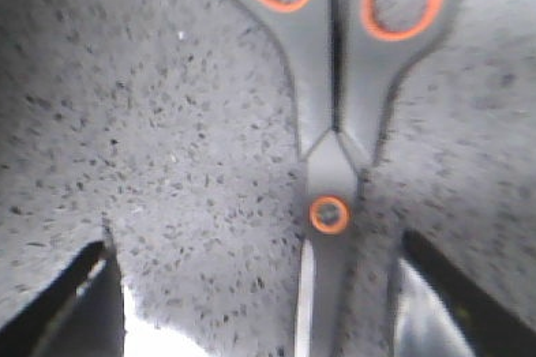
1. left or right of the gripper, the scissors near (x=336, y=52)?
Right
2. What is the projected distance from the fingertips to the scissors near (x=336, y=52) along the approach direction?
Approx. 0.104 m
